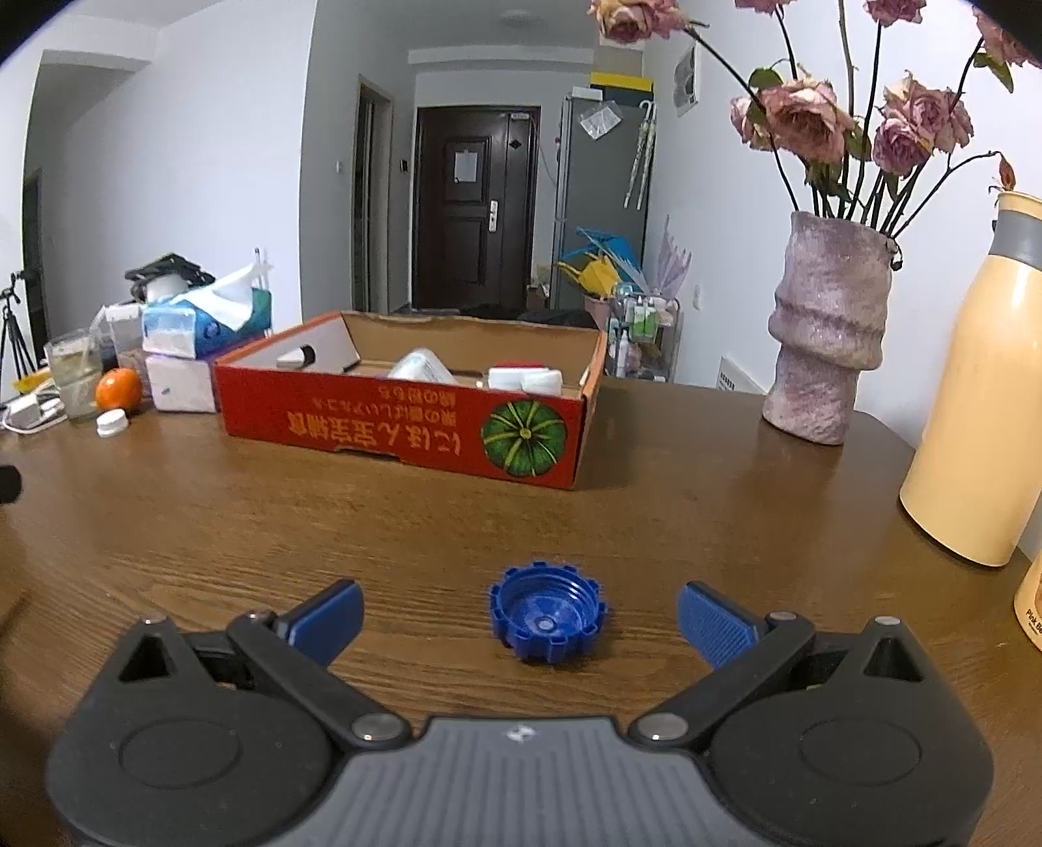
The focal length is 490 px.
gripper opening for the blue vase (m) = blue vase not found
pink vase in frame = yes
red cardboard box position in the image = (404, 424)
wooden counter in frame = yes
